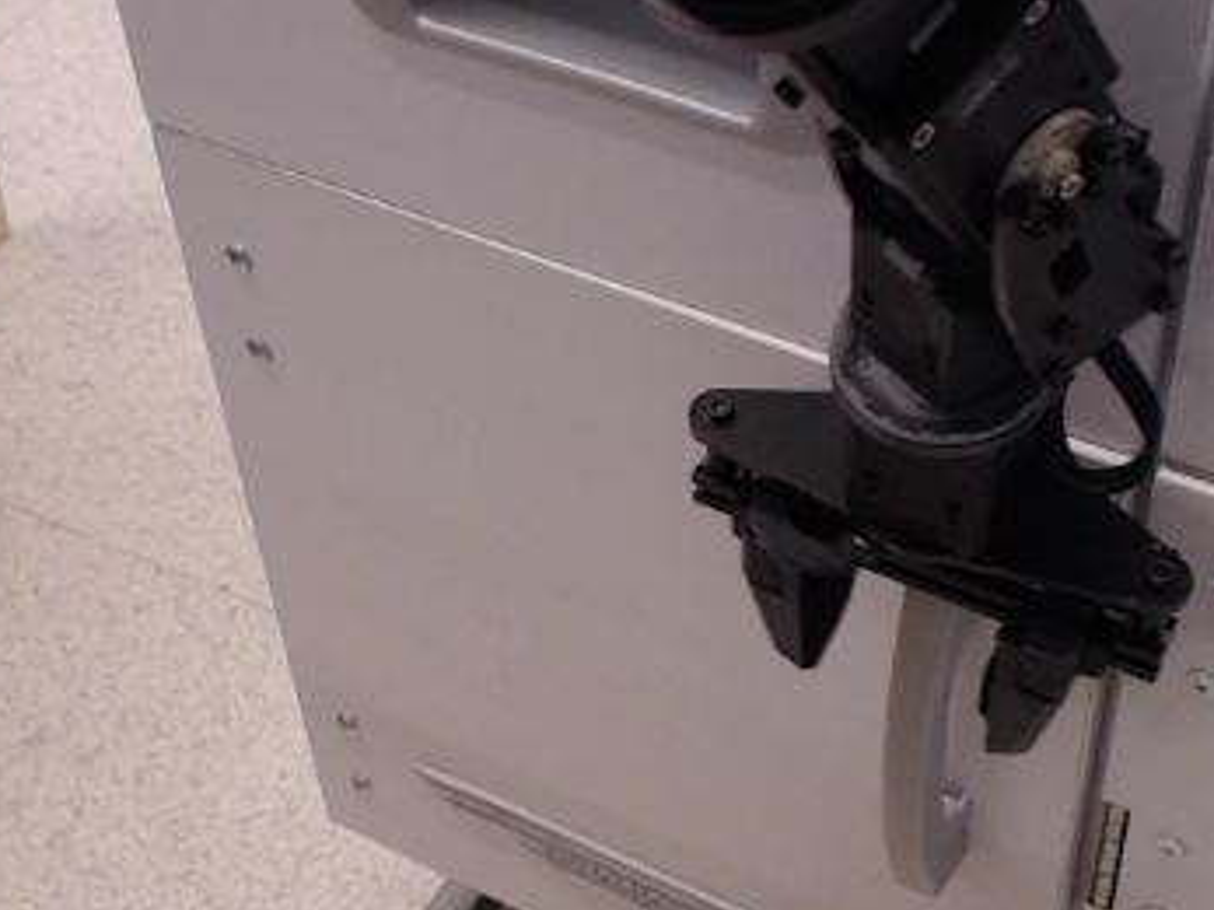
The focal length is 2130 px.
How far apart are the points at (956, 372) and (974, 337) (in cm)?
1.0
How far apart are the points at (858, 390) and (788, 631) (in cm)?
9.6
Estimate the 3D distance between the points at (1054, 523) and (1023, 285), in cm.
9.2
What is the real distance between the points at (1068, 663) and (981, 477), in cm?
5.2
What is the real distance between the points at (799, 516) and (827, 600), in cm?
3.9
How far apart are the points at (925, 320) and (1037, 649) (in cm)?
8.8
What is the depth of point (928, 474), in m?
0.386
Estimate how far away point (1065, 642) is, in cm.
40.8
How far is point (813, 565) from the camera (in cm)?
43.0
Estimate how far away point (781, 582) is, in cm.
43.6
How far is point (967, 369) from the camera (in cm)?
35.1
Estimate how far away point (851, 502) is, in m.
0.406
